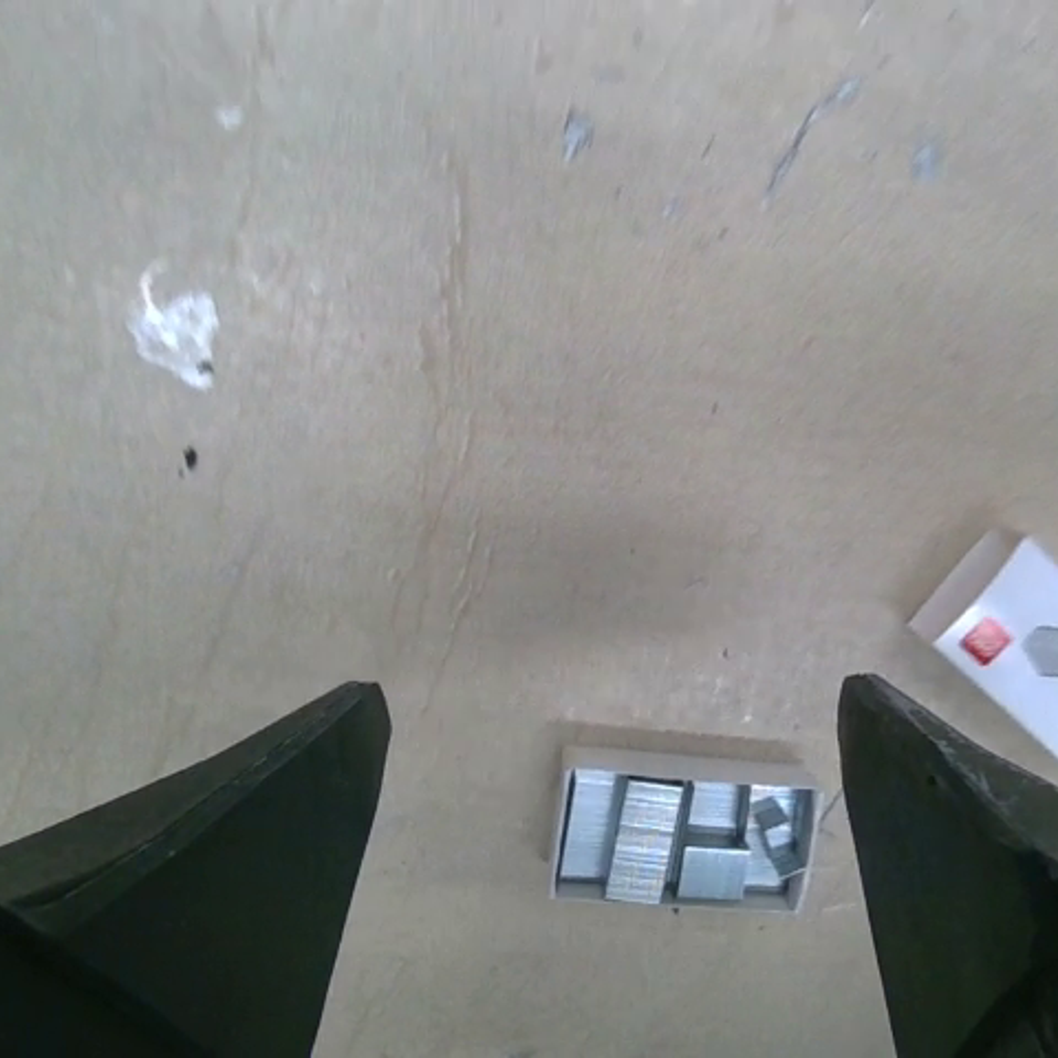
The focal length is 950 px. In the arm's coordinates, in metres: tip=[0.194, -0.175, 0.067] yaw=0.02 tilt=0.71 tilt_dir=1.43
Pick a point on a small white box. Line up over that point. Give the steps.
Small white box: pixel (1015, 622)
Where the gripper would land: (587, 623)
Offset right in the image ≈ 0.087 m
Offset up in the image ≈ 0.001 m
Image right, in the arm's axes = (cos(yaw), sin(yaw)) = (cos(0.02), sin(0.02)) = (1.000, 0.020)
Image up, in the arm's axes = (-sin(yaw), cos(yaw)) = (-0.020, 1.000)
Move = offset right · image right + offset up · image up = 0.087 · (1.000, 0.020) + 0.001 · (-0.020, 1.000) = (0.087, 0.003) m
Target = tip + move = (0.194, -0.175) + (0.087, 0.003) = (0.281, -0.172) m
Distance to move = √(0.087² + 0.003²) = 0.087 m
Already lined up (within 0.02 m)? 0.087 ≥ 0.02, so no
